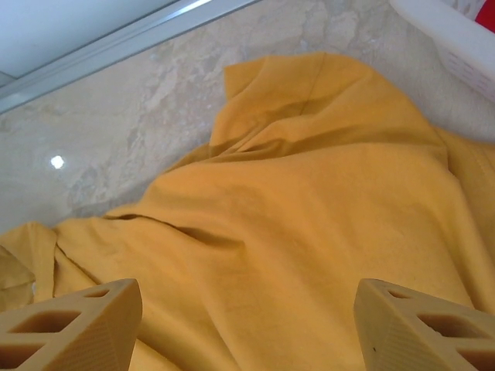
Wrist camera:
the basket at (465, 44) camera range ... 0.12 m
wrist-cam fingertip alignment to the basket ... right 0.09 m and up 0.07 m
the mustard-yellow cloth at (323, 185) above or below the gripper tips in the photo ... above
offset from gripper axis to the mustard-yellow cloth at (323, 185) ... right 0.05 m and down 0.03 m
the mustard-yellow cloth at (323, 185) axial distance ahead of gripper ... 0.12 m
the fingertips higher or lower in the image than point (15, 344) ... higher
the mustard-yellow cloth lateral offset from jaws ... right 0.05 m
